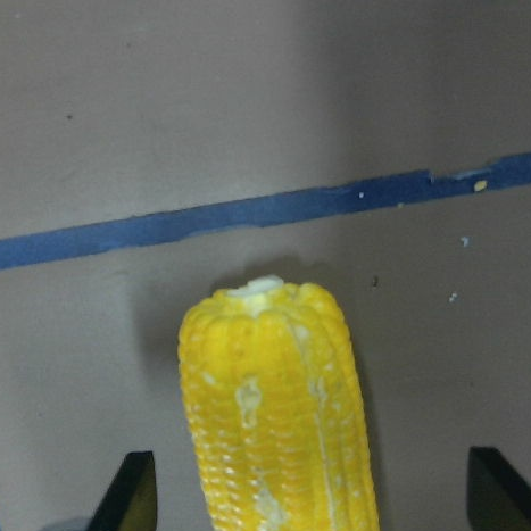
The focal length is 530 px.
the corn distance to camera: 13.5 cm.
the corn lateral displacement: Left by 1.1 cm.
